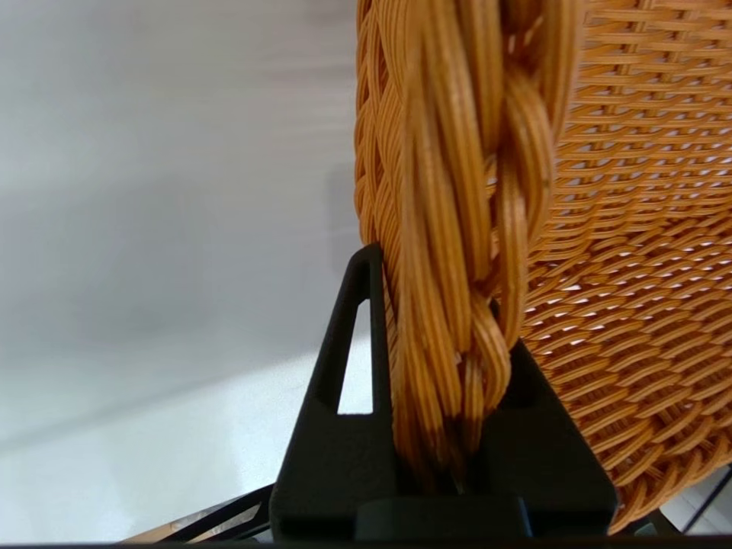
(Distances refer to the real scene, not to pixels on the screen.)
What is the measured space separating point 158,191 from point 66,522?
6.95 inches

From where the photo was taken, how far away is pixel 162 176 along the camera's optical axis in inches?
6.59

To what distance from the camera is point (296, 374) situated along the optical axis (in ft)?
0.809

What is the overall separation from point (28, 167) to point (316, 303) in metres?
0.120

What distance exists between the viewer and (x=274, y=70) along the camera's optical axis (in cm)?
16.4

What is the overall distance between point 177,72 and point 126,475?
0.611 ft

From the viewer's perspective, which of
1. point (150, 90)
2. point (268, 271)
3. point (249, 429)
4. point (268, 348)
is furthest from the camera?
point (249, 429)

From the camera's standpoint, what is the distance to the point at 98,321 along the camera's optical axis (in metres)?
0.186

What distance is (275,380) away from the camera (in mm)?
243

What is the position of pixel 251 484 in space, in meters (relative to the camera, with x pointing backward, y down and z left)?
(-0.278, 0.120, 0.065)

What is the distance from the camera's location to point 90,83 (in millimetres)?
145

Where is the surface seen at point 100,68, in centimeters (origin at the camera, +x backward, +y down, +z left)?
(-14.4, -6.0, 7.7)

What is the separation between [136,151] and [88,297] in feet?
0.192

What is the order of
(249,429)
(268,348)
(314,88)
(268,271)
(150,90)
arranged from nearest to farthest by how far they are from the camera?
(150,90) < (314,88) < (268,271) < (268,348) < (249,429)

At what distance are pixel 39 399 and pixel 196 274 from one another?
0.079 metres

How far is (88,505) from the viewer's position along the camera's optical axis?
0.769ft

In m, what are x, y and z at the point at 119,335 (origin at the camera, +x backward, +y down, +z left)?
(-0.193, 0.024, 0.096)

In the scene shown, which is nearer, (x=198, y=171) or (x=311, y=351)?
(x=198, y=171)

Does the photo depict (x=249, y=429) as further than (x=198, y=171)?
Yes

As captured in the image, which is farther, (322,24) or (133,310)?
(133,310)

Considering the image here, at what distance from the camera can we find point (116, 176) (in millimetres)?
161

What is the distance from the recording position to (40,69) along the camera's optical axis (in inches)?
5.43
